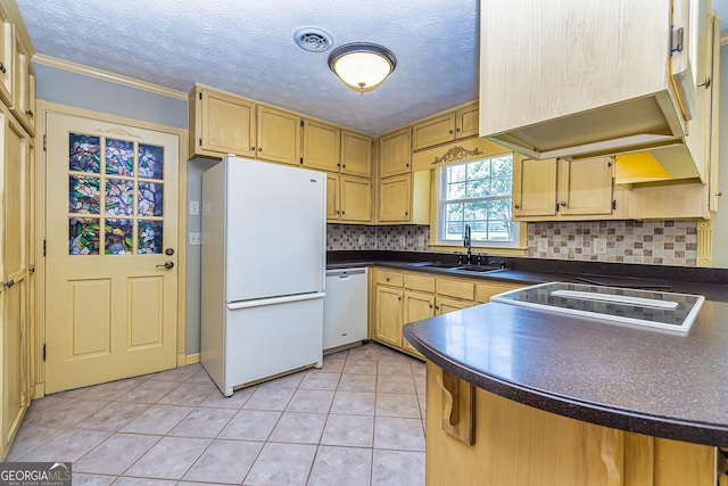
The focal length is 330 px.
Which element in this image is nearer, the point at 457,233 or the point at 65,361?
the point at 65,361

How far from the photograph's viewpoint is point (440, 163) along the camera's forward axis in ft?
9.72

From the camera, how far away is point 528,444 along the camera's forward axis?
2.52 feet

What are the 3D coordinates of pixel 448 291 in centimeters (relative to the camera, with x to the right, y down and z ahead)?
(67, 38, 257)

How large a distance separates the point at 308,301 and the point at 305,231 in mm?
561

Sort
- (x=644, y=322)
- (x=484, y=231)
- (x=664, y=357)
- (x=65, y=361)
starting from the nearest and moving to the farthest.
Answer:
1. (x=664, y=357)
2. (x=644, y=322)
3. (x=65, y=361)
4. (x=484, y=231)

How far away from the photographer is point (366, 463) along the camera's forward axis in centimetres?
159

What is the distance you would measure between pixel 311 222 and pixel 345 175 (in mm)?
977

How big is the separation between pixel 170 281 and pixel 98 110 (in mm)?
1345

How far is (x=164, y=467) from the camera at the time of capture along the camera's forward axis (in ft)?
5.09

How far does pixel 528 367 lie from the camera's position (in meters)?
0.64

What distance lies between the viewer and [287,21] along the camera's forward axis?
1756mm

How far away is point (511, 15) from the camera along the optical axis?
811 mm

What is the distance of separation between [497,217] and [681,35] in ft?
8.04

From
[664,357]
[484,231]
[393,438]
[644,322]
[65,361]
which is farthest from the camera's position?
[484,231]

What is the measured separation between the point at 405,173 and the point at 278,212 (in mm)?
1466

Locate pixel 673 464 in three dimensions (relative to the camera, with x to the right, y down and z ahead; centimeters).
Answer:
(58, 42, 61)

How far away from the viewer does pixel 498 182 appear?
2955 millimetres

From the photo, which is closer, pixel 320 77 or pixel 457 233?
pixel 320 77

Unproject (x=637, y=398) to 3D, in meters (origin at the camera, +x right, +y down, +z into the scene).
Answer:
(0.42, 0.24, 0.51)

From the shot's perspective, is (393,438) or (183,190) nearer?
(393,438)

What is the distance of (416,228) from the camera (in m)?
3.61

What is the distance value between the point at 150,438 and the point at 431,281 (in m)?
2.09
